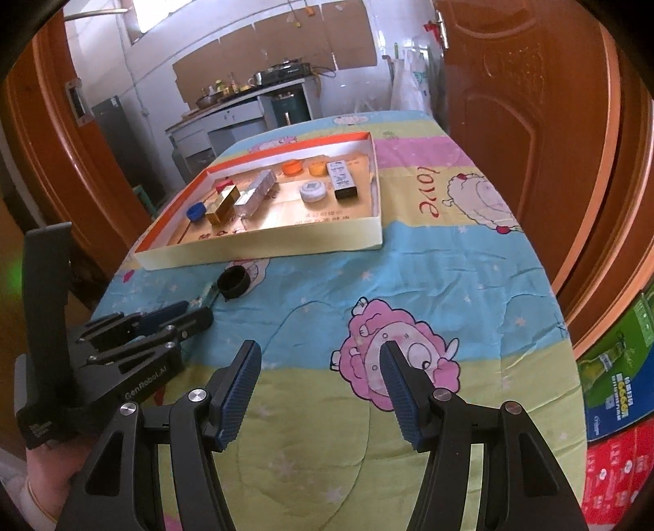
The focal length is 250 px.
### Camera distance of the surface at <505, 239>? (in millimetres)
182 mm, roughly.

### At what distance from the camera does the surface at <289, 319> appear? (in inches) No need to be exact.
I'd say 7 in.

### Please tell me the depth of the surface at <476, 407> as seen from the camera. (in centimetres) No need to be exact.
7 cm or so.

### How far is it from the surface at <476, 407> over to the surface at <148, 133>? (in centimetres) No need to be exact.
The distance is about 319 cm.

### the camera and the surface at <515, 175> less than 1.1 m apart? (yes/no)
yes

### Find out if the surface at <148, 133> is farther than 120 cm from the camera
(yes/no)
yes

